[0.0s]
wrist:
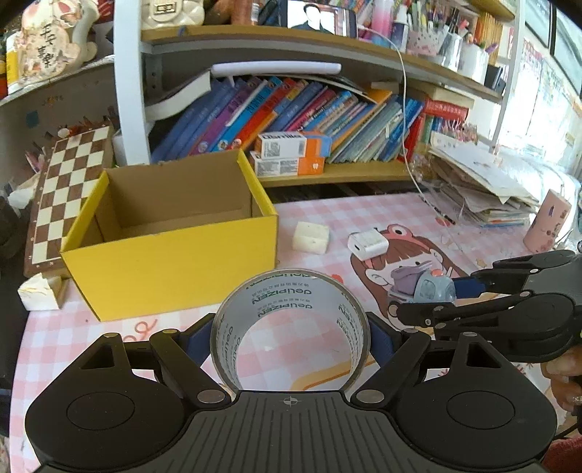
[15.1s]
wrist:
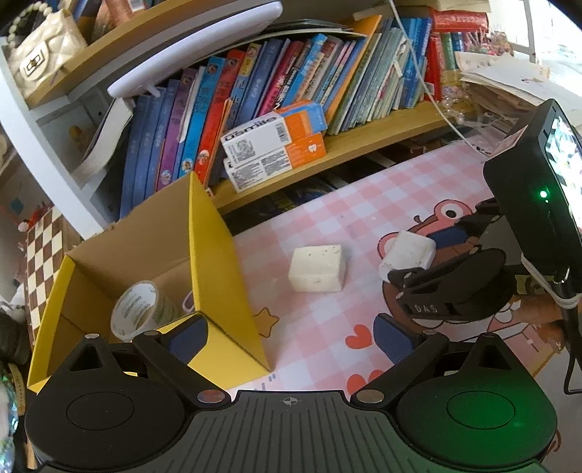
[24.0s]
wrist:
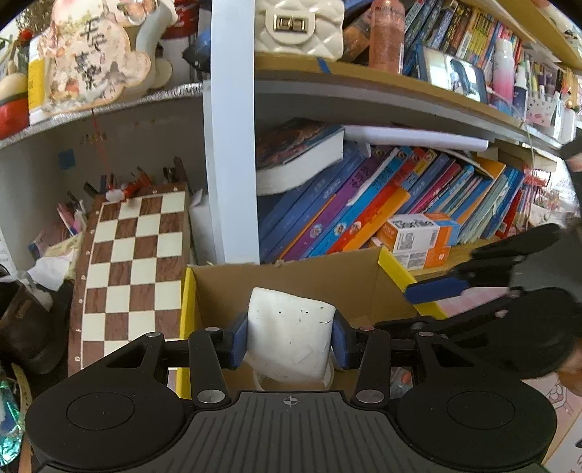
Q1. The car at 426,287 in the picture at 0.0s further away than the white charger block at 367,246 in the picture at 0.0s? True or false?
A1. False.

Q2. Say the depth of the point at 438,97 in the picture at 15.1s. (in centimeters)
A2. 41.7 cm.

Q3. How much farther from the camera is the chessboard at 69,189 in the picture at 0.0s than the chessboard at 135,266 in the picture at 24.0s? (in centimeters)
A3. 5.4 cm.

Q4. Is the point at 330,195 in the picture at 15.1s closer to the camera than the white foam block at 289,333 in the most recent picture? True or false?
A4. False.

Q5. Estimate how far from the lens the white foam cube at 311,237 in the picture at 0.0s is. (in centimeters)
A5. 39.9 cm.

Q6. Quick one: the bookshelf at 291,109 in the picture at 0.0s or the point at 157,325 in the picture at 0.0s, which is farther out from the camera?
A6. The bookshelf at 291,109 in the picture at 0.0s.

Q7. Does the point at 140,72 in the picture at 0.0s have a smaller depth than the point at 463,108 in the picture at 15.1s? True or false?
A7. True.

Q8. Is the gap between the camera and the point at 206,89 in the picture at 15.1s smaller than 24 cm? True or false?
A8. False.

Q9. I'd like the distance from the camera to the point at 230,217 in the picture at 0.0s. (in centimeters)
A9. 46.9 cm.

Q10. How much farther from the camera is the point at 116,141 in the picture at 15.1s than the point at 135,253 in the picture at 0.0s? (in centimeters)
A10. 4.5 cm.

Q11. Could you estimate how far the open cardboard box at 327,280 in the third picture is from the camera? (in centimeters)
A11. 32.7 cm.

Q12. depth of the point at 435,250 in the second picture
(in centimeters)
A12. 24.2 cm.

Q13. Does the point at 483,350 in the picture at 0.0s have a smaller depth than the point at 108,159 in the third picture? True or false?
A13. True.

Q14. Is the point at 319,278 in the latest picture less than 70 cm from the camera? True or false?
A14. True.

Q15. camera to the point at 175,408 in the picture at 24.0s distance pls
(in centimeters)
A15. 5.3 cm.

